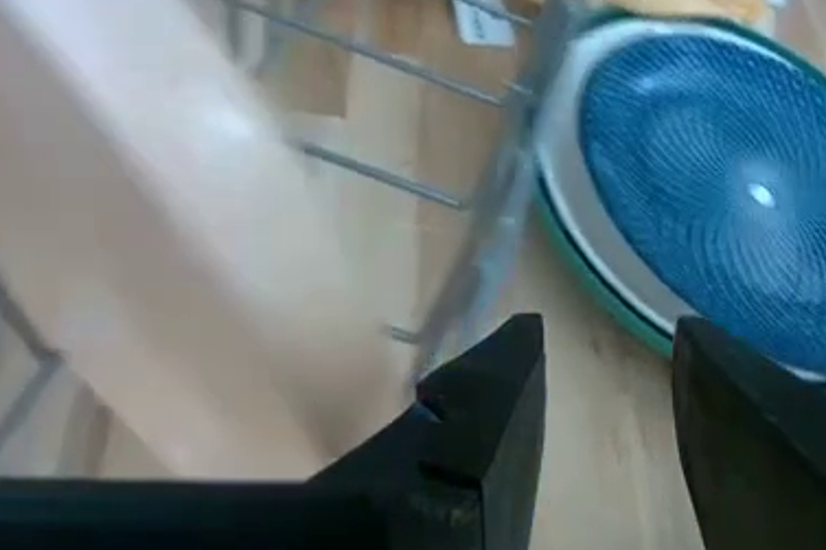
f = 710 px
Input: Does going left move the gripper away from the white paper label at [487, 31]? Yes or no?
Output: no
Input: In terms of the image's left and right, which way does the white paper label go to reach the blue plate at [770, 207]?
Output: right
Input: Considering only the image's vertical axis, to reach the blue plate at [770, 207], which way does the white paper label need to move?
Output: down
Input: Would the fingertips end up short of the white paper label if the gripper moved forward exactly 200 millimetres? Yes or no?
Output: yes
